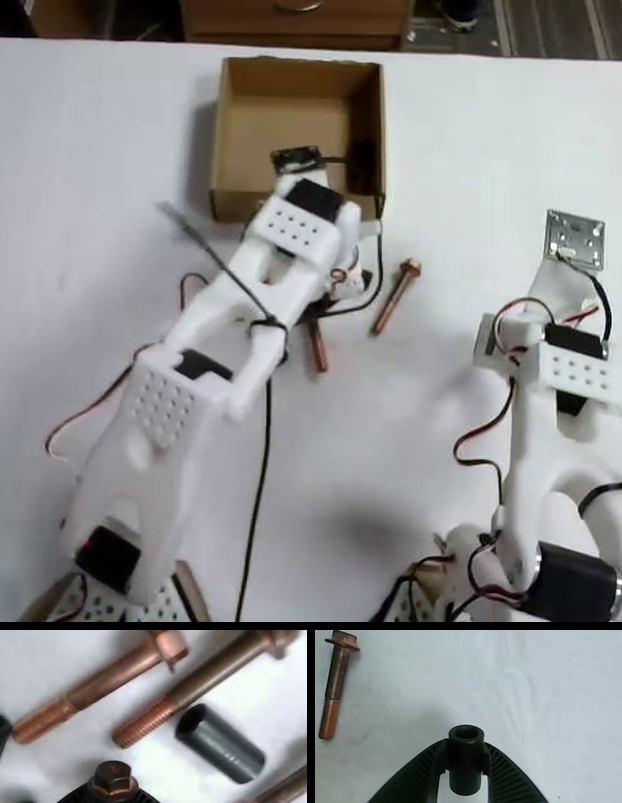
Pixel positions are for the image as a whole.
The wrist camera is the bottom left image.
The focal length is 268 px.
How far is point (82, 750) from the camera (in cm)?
12.5
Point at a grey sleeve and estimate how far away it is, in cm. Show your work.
Pixel: (221, 745)
Opposite edges: (183, 715), (260, 774)
Apparent size = √((260 − 183)² + (774 − 715)²) = 97 px
Physical size ≈ 3.9 cm
Distance = focal length × physical size ÷ apparent size = 268 × 3.9 ÷ 97 = 10.8 cm
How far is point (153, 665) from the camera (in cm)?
10.0
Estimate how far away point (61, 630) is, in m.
0.106
